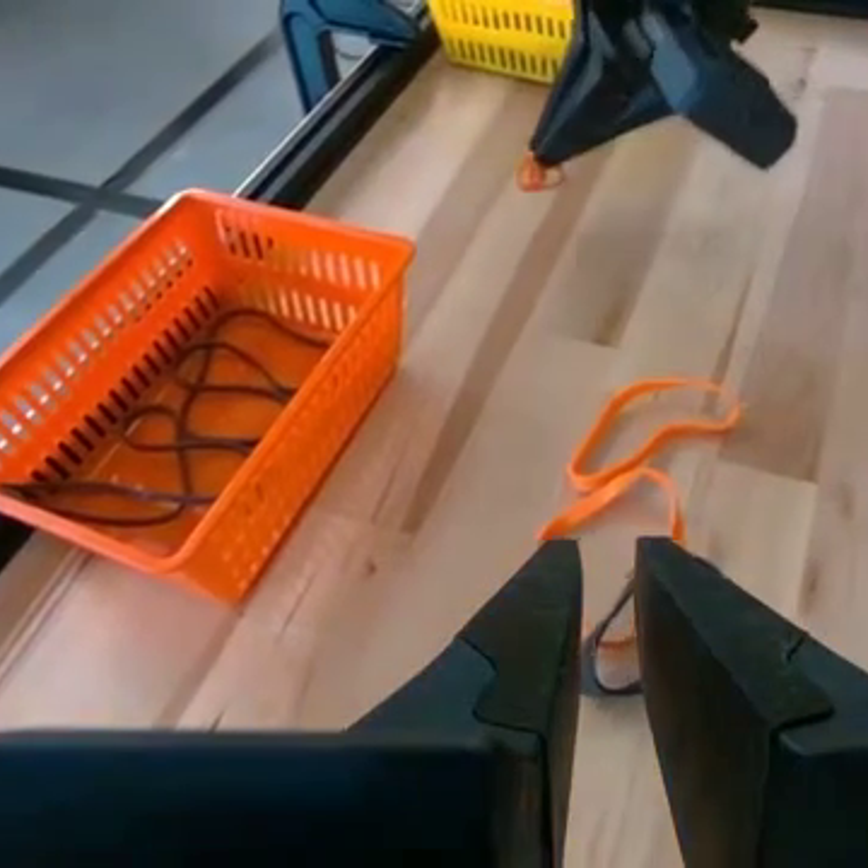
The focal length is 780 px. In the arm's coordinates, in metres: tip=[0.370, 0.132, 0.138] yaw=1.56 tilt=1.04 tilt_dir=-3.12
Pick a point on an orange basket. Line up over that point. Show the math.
Orange basket: pixel (239, 264)
Where the gripper would land: (616, 834)
Error right in the picture: about -0.148 m
Error up in the picture: about 0.217 m
Picture right, in the arm's axes = (cos(yaw), sin(yaw)) = (cos(1.56), sin(1.56)) = (0.011, 1.000)
Picture up, in the arm's axes = (-sin(yaw), cos(yaw)) = (-1.000, 0.011)
Move = error right * picture right + error up * picture up = -0.148 * (0.011, 1.000) + 0.217 * (-1.000, 0.011) = (-0.219, -0.146) m
Goal = tip + move = (0.370, 0.132) + (-0.219, -0.146) = (0.151, -0.014) m
Distance to move = sqrt((-0.219)^2 + (-0.146)^2) = 0.263 m
Lined up already (within 0.02 m)? 0.263 >= 0.02, so no
